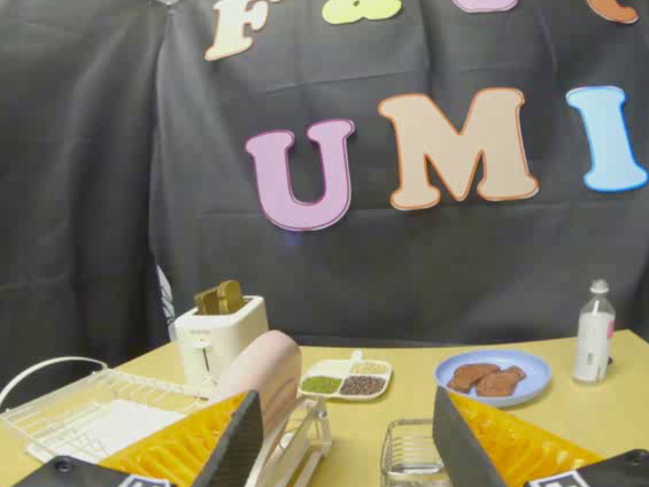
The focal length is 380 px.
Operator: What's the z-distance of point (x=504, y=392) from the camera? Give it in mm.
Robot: 492mm
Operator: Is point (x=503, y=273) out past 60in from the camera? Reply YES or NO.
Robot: NO
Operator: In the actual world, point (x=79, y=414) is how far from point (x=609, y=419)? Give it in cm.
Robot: 82.4cm
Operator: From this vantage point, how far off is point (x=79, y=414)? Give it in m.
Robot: 0.468m
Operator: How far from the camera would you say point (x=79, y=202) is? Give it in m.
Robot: 0.865m
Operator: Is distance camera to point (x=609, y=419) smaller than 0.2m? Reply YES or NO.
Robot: NO
